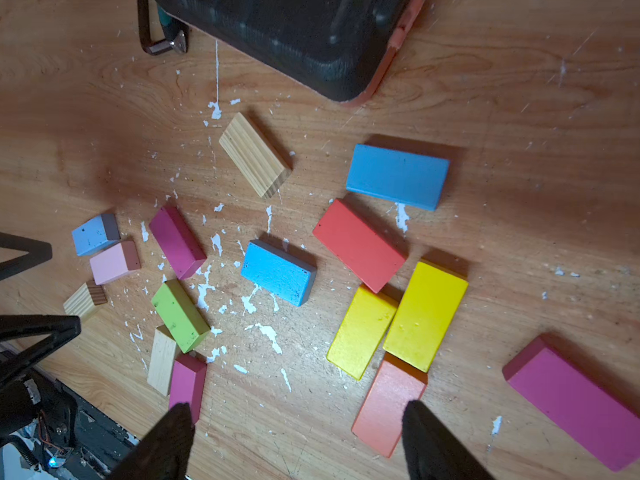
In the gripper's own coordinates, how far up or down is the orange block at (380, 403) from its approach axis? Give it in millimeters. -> down by 88 millimeters
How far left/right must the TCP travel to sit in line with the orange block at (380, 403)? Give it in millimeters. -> right by 55 millimeters
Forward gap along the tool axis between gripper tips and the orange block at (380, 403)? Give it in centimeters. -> roughly 7.4 centimeters
